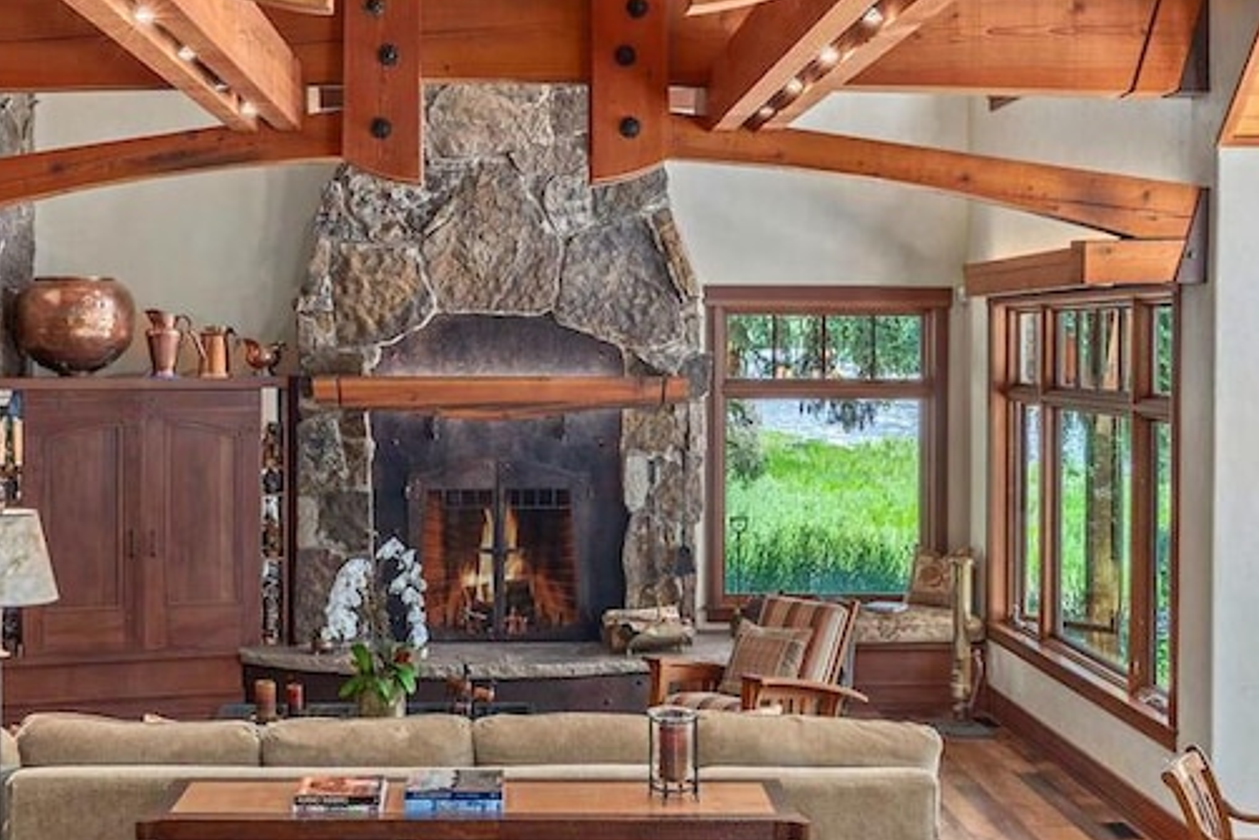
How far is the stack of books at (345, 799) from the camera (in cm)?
502.3
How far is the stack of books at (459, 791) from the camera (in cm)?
506.6
